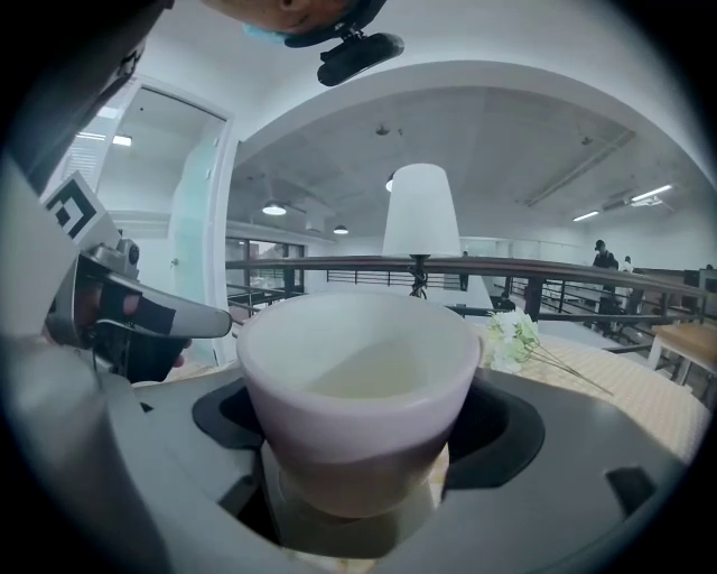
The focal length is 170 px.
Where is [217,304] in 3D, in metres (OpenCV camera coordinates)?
(-1.176, 0.176, 1.160)

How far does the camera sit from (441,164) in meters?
2.939

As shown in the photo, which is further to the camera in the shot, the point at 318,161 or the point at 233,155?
the point at 318,161

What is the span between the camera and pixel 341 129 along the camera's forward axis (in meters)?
2.206

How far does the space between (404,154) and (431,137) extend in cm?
63.8

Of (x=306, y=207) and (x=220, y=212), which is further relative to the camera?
(x=306, y=207)

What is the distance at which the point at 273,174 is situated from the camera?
3285mm

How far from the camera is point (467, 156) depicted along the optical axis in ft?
8.304

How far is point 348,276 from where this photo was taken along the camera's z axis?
5.530m

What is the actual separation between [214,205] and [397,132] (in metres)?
2.869

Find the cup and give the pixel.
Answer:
(355,369)

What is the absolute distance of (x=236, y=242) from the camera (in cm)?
399.1

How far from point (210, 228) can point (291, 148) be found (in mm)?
2596

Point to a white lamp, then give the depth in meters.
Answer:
(421, 214), 0.267 meters

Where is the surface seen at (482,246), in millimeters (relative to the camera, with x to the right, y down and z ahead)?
(3709, -1124, 4412)

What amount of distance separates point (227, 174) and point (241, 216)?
11.267 feet

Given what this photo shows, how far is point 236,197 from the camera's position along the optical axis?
354.1cm

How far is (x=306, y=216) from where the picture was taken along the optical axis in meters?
4.253

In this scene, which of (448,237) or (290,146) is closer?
(448,237)
